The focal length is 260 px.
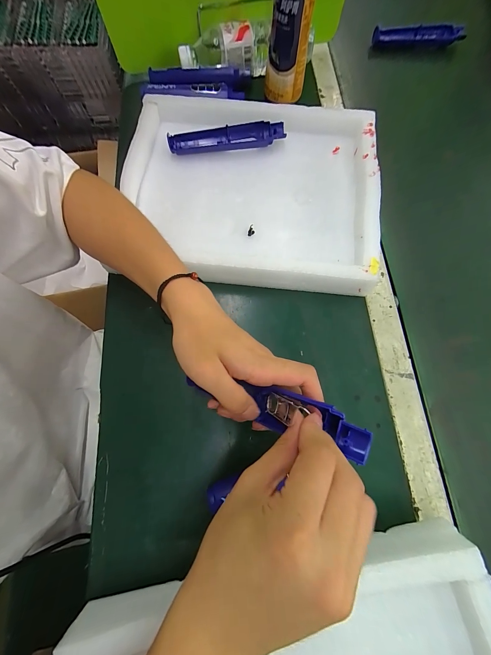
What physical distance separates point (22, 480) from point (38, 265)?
250 millimetres

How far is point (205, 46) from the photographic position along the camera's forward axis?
420 mm

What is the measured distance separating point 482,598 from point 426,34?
2.760ft

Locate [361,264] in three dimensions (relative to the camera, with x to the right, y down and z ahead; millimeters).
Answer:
(140, -76, 310)

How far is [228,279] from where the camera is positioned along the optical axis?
1.109ft

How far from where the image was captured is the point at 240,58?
420mm

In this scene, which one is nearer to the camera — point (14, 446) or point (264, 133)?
point (14, 446)

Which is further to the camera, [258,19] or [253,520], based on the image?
[258,19]

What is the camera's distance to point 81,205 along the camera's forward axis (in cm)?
26.9

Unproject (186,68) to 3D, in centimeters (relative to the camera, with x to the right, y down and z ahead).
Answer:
(-10.1, -44.3, 43.8)

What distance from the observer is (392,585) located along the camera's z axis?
204 millimetres

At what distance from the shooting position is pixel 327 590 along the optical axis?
0.118 m

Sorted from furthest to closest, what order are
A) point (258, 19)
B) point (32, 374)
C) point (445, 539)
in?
point (258, 19) → point (32, 374) → point (445, 539)

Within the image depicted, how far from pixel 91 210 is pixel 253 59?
41.5 cm

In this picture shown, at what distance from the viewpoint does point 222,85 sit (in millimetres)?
428

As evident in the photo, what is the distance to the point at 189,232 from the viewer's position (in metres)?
0.347

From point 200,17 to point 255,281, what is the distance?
46.5cm

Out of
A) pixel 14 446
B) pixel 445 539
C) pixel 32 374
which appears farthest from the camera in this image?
pixel 32 374

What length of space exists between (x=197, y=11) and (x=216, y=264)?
43.9 centimetres

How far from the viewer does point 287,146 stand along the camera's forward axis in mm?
394

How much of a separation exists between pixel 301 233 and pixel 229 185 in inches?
5.20

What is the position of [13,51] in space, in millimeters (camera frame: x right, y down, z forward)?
(-507, -601, 559)

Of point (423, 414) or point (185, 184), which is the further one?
point (185, 184)
